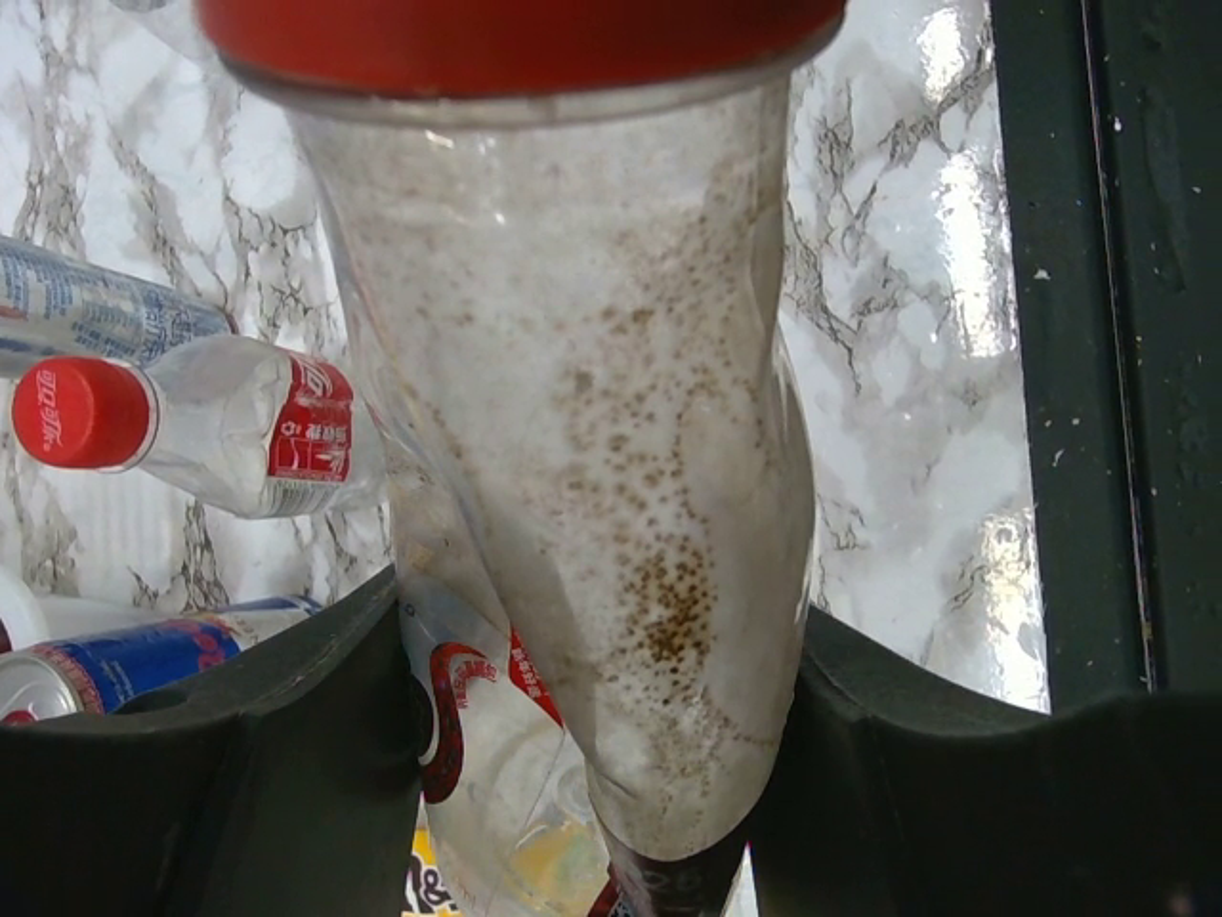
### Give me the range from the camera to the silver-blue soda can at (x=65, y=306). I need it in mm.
Roughly 278 mm.

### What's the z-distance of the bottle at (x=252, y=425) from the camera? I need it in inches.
Roughly 9.5 in.

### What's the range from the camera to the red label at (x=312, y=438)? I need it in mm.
Roughly 259 mm.

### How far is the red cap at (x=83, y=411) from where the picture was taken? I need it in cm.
Roughly 19.2 cm.

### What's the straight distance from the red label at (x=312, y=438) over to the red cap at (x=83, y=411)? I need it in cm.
Roughly 7.5 cm.

